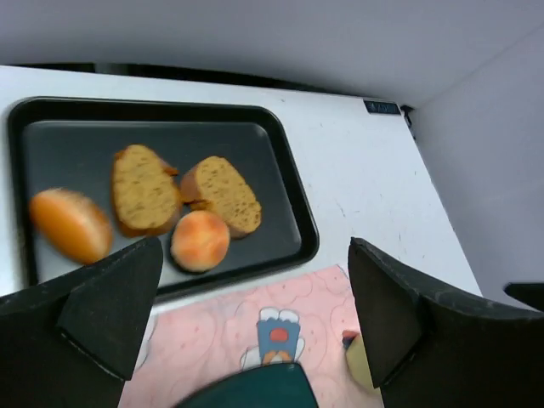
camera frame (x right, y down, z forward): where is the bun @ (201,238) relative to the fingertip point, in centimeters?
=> (-6.2, 1.6, 19.7)
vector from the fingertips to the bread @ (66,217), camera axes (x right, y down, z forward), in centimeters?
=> (-17.0, -0.8, 14.3)
